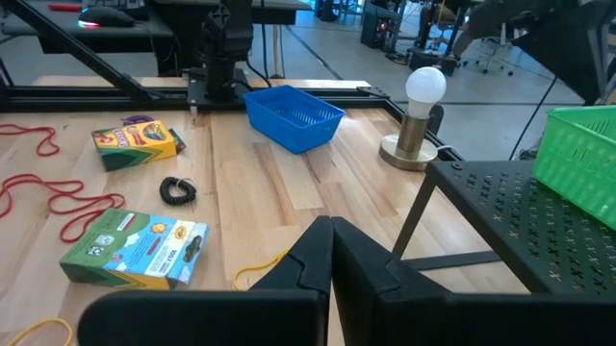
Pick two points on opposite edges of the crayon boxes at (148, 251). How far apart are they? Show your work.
Actual span ≈ 11.3 cm
Edges: (76, 242), (197, 258)
Apparent span = √((197 − 76)² + (258 − 242)²) = 122 px
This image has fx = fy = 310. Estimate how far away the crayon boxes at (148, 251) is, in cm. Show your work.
Distance = focal length × actual span ÷ apparent span = 310 × 11.3 ÷ 122 = 28.7 cm
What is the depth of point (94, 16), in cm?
78.1
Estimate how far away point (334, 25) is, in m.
5.302
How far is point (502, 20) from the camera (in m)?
0.217
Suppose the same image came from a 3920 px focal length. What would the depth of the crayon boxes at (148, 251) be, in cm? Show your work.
Distance = focal length × actual span ÷ apparent span = 3920 × 11.3 ÷ 122 = 363.1 cm
